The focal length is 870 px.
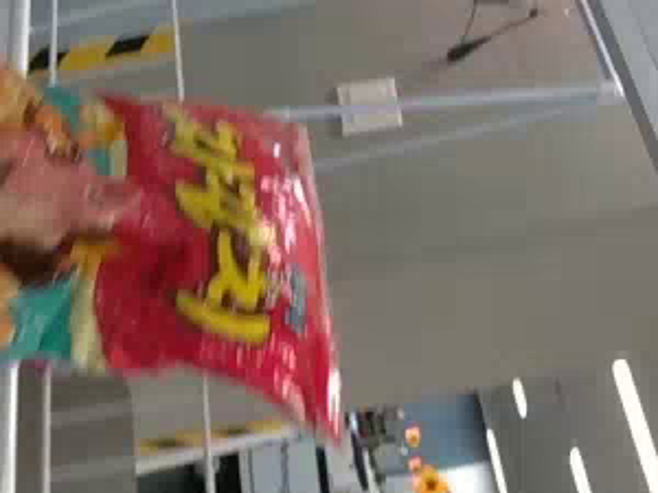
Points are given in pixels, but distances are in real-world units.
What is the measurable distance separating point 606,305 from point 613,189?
39.0cm

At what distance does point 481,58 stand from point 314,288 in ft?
4.85

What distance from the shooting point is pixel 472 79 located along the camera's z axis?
1.75m

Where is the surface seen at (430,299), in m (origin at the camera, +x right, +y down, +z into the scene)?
(0.203, 0.106, 1.727)

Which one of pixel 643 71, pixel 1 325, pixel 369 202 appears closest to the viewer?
pixel 1 325

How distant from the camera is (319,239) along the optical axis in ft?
1.37

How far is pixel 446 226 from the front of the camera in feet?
5.23

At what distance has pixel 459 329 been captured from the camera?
74.14 inches

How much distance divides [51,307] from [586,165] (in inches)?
55.81

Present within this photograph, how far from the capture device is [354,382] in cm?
205.7

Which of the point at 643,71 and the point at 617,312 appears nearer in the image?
the point at 643,71

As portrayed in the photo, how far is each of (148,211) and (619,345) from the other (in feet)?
6.42

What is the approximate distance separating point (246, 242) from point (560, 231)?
1.29 metres

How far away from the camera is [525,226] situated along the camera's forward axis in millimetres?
1570

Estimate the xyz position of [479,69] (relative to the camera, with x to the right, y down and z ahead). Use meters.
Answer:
(0.303, -0.359, 1.761)

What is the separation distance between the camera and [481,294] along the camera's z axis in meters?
1.74

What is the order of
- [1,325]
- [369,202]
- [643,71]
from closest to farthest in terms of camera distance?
[1,325], [643,71], [369,202]

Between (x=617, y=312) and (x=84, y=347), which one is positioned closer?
(x=84, y=347)

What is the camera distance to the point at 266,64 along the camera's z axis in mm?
1849

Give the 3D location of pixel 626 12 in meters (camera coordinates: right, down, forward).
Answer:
(0.166, -0.131, 0.486)

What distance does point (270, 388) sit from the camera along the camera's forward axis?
1.179 ft

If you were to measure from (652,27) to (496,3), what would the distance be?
1427 millimetres
